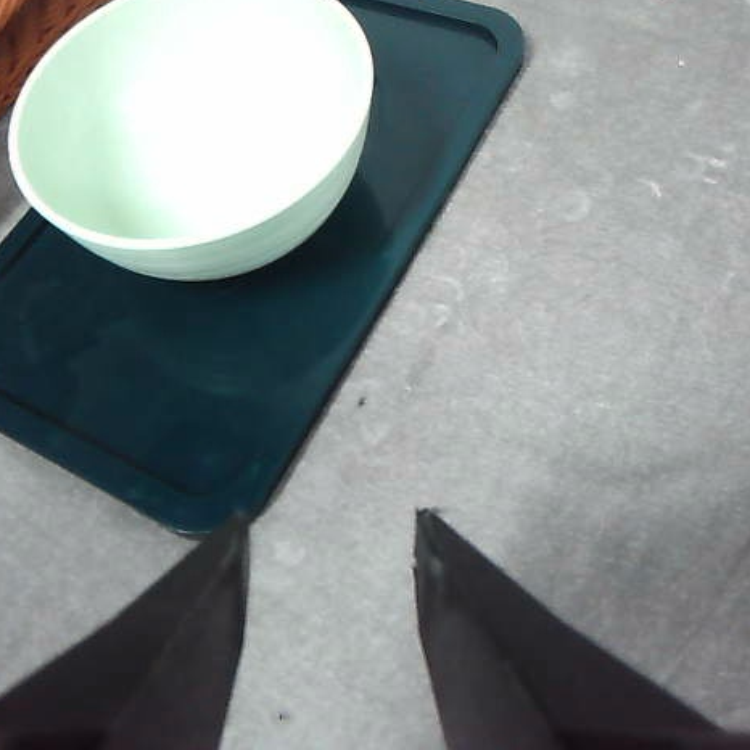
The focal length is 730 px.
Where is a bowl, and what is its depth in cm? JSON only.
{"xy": [189, 129], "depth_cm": 31.4}
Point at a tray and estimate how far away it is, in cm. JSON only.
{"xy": [177, 395], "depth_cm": 27.4}
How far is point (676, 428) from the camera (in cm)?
24.5
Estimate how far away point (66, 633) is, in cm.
24.3
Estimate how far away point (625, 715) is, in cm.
6.8
